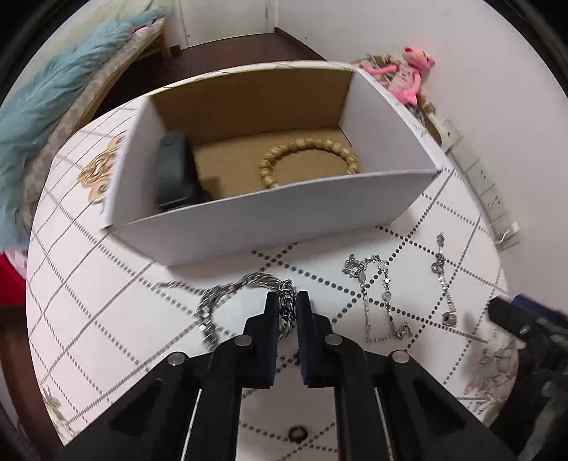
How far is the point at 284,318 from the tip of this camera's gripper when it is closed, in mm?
16

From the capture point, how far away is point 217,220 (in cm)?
9.7

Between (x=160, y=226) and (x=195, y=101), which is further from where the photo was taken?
(x=195, y=101)

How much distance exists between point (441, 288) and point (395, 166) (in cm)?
10.6

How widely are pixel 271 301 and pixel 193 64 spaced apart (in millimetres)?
1811

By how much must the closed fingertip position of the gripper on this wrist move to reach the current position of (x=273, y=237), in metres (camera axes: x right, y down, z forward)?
(-0.007, -0.037, 0.005)

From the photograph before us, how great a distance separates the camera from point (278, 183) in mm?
170

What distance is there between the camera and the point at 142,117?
112mm

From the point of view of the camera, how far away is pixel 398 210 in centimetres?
13.9

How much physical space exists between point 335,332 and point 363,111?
172 millimetres

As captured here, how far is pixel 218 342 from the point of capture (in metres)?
0.126

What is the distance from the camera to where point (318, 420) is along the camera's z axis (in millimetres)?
108

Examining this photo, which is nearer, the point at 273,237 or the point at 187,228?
the point at 187,228

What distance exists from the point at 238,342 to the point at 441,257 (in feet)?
0.569

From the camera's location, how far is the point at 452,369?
118 mm

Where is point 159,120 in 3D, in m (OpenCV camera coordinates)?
(-0.105, -0.101, 0.140)

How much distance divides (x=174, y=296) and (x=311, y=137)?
18.0cm

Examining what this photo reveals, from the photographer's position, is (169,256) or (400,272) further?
(400,272)

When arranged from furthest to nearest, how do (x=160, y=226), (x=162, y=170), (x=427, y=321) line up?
(x=427, y=321)
(x=162, y=170)
(x=160, y=226)

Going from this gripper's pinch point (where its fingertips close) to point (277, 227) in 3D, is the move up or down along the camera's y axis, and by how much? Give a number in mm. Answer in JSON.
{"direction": "up", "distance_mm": 42}

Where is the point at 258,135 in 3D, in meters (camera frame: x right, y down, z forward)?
(-0.025, -0.101, 0.189)

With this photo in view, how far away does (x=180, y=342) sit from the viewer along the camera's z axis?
0.408 ft

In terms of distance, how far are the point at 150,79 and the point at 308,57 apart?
1.185m

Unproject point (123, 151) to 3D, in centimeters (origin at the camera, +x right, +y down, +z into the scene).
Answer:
(-9.6, -5.3, 9.4)

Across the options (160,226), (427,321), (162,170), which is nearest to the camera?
(160,226)

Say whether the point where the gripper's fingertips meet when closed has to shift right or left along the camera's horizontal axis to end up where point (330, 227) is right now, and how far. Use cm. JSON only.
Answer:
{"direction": "right", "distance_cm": 3.0}

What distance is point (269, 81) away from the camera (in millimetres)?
140
